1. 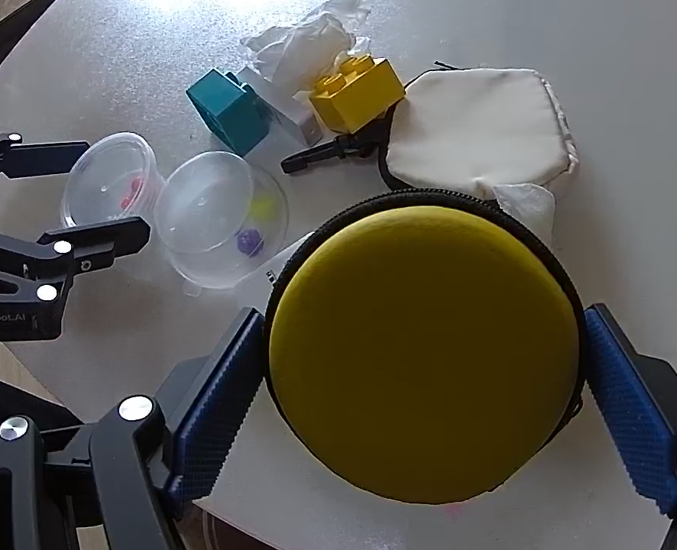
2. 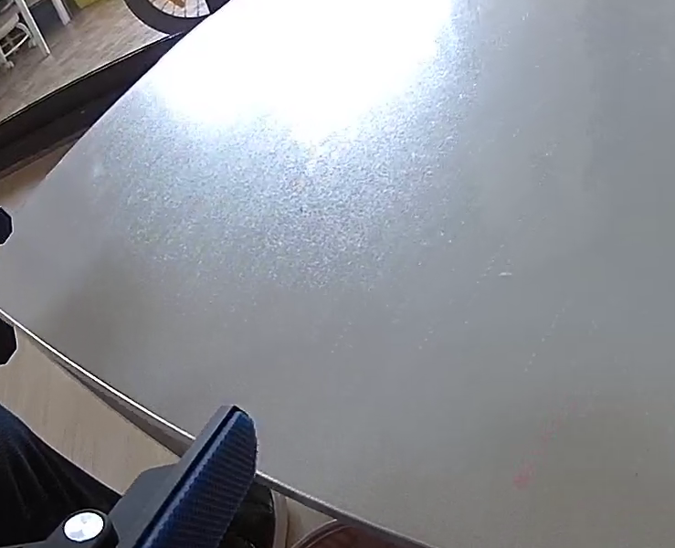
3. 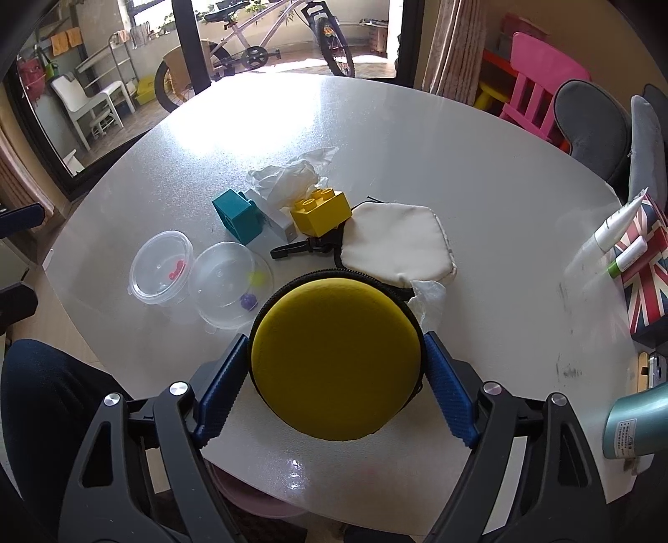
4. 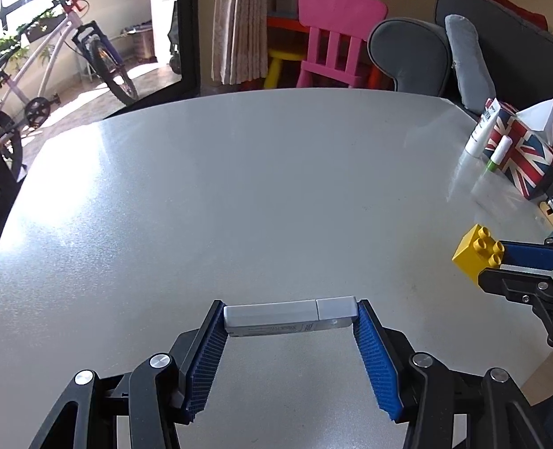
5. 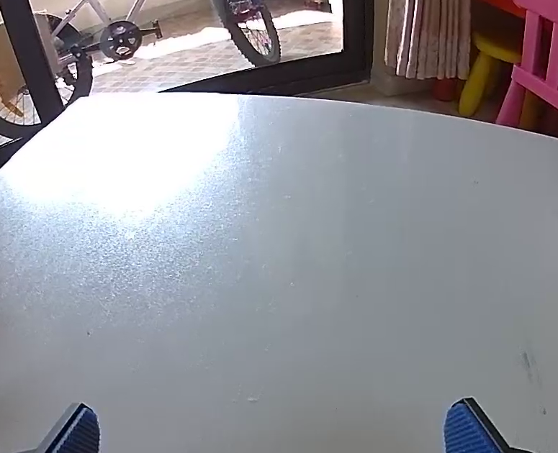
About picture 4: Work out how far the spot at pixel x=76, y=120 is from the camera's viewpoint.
50.3 inches.
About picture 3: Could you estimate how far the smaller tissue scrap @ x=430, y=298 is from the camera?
5.3 inches.
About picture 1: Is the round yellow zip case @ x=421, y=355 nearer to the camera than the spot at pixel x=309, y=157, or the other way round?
The round yellow zip case @ x=421, y=355.
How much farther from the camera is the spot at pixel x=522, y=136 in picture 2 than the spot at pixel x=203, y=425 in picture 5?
3.8 inches.
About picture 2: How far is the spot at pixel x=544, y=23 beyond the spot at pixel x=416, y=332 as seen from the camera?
5.7 inches.
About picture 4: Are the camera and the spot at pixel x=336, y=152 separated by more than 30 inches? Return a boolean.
False
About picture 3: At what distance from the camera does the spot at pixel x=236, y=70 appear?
41.5 inches.
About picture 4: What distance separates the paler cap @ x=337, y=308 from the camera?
4.2 inches.
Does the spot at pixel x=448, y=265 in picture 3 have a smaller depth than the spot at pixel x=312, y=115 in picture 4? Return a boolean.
True
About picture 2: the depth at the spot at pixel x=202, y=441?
4.0 inches.
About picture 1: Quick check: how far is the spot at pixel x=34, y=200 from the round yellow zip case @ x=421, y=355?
10.7 inches.
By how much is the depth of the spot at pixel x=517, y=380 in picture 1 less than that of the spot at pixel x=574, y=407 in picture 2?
5.3 inches.
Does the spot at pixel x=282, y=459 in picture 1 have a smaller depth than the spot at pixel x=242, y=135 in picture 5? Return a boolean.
True
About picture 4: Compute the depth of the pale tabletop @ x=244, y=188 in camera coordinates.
10.9 inches.
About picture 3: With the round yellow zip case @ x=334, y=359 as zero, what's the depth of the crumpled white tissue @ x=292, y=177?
3.4 inches.
